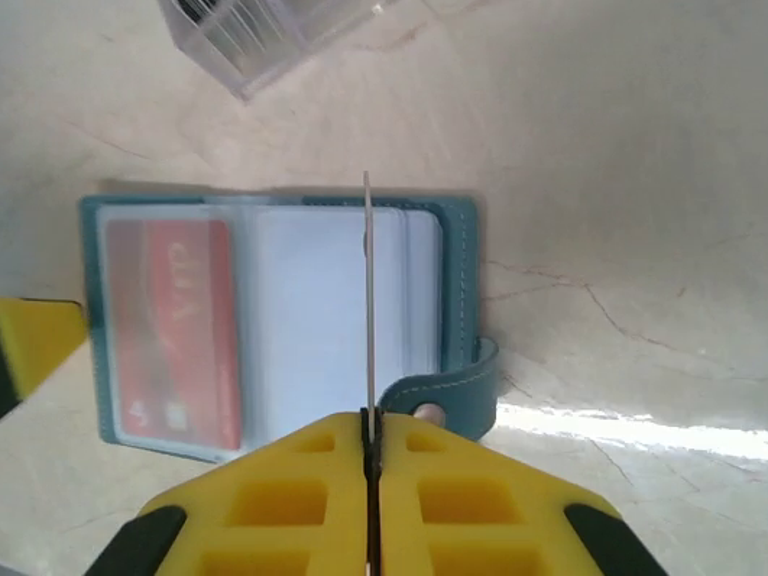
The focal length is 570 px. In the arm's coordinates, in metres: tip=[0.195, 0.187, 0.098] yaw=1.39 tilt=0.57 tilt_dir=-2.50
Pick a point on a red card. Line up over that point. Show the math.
Red card: at (171, 323)
Where the gripper would land: (494, 324)
Gap right in the image: about -0.124 m
Gap up in the image: about -0.010 m
Image right, in the arm's axes = (cos(yaw), sin(yaw)) = (cos(1.39), sin(1.39)) = (0.180, 0.984)
Image up, in the arm's axes = (-sin(yaw), cos(yaw)) = (-0.984, 0.180)
Move = gap right * image right + gap up * image up = -0.124 * (0.180, 0.984) + (-0.010) * (-0.984, 0.180) = (-0.012, -0.124) m
New position = tip + move = (0.195, 0.187) + (-0.012, -0.124) = (0.183, 0.063) m
Distance to move = sqrt((-0.012)^2 + (-0.124)^2) = 0.125 m
Lined up already (within 0.02 m)? 0.125 >= 0.02, so no
